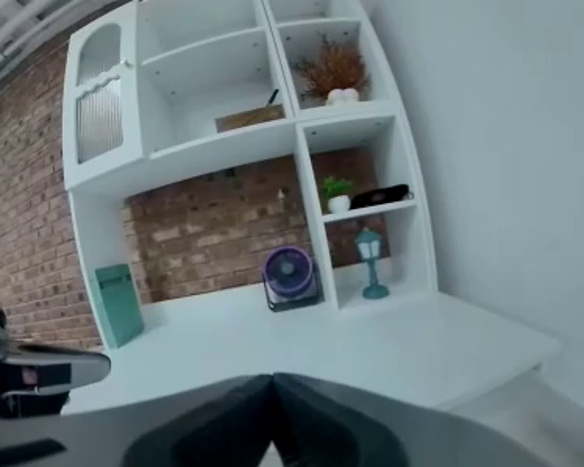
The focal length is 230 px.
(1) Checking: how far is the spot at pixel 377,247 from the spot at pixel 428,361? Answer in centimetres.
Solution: Somewhere around 33.7cm.
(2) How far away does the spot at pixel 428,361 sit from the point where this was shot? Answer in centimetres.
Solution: 31.2cm, roughly.
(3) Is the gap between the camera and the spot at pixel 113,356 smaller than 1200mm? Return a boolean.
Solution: true
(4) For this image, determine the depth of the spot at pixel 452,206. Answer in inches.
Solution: About 25.0in from the camera.
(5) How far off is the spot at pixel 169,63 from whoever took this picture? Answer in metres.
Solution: The depth is 0.589m.
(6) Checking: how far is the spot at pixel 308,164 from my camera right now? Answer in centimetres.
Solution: I'd estimate 57.6cm.
